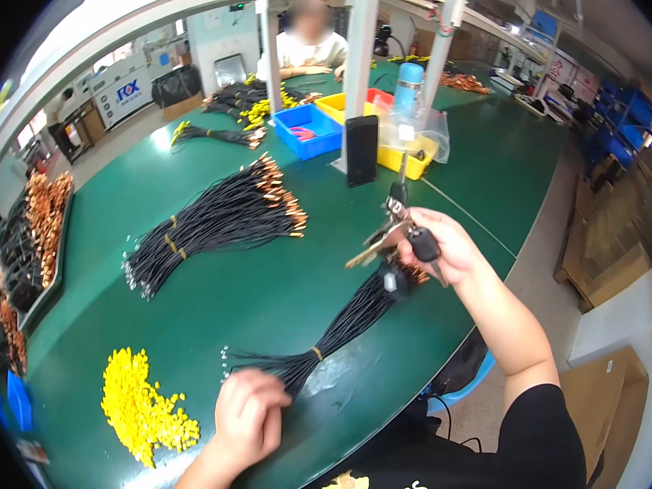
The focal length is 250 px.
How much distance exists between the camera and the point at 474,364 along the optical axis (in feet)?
1.806

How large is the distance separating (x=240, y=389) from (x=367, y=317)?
23.8cm

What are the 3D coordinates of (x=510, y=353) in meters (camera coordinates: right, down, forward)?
(0.255, 0.150, 0.252)

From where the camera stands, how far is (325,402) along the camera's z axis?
1.046ft

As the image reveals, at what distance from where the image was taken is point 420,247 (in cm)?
26.7

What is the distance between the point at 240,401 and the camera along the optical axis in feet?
0.606

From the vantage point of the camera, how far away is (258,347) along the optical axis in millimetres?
374

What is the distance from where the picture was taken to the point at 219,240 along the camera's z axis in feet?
1.580

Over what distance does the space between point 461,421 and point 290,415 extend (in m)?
1.033

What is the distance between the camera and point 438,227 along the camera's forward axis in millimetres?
257

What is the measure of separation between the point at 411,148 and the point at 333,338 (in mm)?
488

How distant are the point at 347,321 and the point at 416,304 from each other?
12.9cm

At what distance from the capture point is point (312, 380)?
13.15 inches

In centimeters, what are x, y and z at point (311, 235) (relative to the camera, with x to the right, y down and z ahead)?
(-2.9, -1.9, 49.0)

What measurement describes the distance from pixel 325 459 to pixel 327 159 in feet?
2.111

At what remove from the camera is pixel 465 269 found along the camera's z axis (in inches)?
10.13

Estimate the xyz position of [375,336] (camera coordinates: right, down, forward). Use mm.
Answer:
(77, 147, 375)

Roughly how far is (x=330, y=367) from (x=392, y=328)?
120mm
